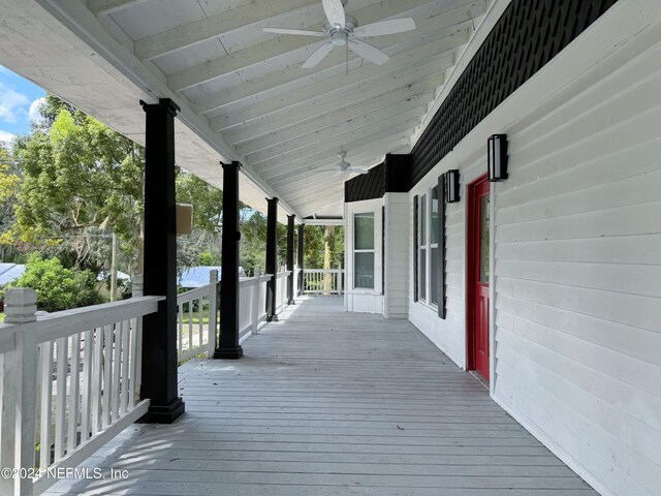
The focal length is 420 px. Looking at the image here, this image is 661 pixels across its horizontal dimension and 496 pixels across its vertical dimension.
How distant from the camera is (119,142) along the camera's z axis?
12523 mm

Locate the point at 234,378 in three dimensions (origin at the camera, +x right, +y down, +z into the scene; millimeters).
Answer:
(-935, 1278, 4145)

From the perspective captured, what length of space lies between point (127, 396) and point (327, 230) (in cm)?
1557

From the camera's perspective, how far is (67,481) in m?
2.21

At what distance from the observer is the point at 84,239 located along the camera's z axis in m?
19.1

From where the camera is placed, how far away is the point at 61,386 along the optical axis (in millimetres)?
2240

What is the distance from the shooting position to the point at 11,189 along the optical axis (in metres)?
15.0

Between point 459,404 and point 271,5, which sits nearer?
point 271,5

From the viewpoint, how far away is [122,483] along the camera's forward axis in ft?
7.23

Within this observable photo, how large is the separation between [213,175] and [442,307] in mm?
3310

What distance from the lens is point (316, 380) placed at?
407cm

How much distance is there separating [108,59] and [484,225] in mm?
3321

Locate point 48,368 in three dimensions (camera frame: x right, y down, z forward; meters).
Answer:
(-1.37, 0.58, 2.06)

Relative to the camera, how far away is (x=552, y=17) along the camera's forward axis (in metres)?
2.37

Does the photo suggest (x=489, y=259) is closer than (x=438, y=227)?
Yes

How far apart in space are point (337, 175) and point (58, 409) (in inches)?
280

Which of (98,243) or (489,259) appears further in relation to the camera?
(98,243)

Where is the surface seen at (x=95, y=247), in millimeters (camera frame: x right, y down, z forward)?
(-10695, -24, 19281)

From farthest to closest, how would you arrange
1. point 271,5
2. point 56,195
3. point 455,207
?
point 56,195 > point 455,207 > point 271,5

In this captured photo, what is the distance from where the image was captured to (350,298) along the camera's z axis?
914 centimetres

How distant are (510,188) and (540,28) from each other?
1.12 metres

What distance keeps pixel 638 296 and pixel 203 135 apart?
3353 millimetres

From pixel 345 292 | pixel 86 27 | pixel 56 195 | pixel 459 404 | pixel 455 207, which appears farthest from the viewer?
pixel 56 195
